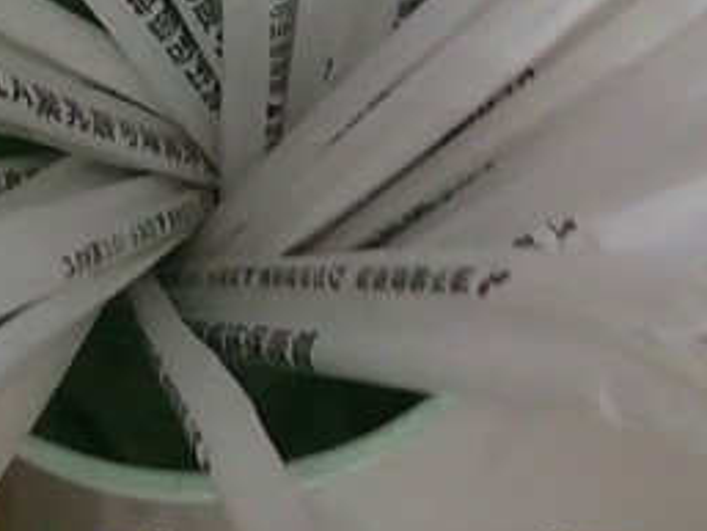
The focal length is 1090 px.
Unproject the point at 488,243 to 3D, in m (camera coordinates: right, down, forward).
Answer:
(0.019, -0.003, 0.150)

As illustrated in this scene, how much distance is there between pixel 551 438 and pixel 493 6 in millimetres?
187

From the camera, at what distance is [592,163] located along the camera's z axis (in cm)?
13.5

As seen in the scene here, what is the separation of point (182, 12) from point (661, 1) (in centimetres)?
9.1

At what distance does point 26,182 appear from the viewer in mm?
167

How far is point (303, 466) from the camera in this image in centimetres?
14.4

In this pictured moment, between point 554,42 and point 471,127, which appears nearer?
point 554,42

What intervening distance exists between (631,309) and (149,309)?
0.099 m

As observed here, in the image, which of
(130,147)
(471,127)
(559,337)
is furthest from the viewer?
(130,147)

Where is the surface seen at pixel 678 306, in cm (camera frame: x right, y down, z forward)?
(3.3, 0.4, 11.3)

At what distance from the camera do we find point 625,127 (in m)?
0.130

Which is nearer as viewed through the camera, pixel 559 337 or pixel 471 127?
pixel 559 337

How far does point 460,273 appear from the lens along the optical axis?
14.5 centimetres

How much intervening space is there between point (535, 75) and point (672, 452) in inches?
7.61

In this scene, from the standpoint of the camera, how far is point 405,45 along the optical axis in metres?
0.159

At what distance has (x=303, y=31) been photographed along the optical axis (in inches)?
7.03

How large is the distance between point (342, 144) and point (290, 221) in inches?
0.89

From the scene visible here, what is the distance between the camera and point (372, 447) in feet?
0.474

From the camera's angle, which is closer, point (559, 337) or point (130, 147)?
point (559, 337)

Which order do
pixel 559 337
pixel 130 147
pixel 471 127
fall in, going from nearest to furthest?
pixel 559 337
pixel 471 127
pixel 130 147

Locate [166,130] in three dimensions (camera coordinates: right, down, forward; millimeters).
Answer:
(-35, -25, 199)

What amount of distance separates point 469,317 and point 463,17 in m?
0.041

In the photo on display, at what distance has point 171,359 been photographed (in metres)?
0.170
